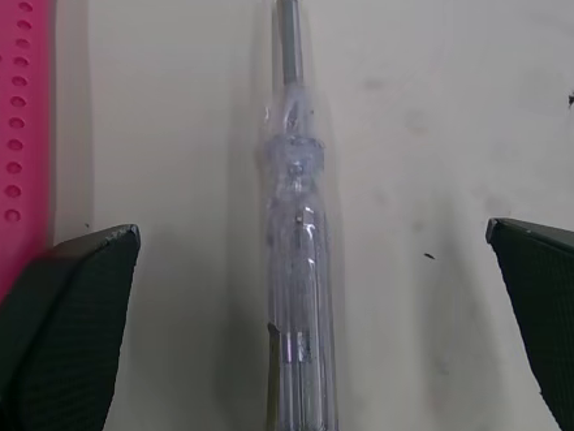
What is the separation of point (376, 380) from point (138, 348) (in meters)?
0.052

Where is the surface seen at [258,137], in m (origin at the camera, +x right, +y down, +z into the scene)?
(-0.007, -0.019, 0.125)

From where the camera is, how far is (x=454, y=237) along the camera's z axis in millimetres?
129

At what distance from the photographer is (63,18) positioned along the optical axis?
4.92 inches

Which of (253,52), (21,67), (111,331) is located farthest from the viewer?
(253,52)

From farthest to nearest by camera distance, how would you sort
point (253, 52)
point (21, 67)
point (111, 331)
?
point (253, 52)
point (21, 67)
point (111, 331)

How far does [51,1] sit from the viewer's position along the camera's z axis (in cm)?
12.6

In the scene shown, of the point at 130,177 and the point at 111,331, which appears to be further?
the point at 130,177

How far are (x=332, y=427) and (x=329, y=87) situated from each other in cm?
8.1

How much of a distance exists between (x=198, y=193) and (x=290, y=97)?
35mm

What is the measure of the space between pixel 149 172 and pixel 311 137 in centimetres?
4.1

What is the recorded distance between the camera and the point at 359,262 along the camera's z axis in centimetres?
12.2

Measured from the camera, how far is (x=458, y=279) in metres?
0.126

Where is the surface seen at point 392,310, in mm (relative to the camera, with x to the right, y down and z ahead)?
(24, 22, 120)

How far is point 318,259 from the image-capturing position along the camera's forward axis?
117 millimetres

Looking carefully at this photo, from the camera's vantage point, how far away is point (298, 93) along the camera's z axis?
131mm

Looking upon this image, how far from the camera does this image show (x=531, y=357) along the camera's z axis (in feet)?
0.296

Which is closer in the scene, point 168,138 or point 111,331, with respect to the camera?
point 111,331

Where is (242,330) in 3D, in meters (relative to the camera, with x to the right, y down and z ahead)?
(-0.010, 0.025, 0.112)

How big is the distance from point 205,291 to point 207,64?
0.189ft

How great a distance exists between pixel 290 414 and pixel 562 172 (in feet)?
0.320

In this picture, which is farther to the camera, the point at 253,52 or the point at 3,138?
the point at 253,52

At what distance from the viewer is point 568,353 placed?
7.9 centimetres
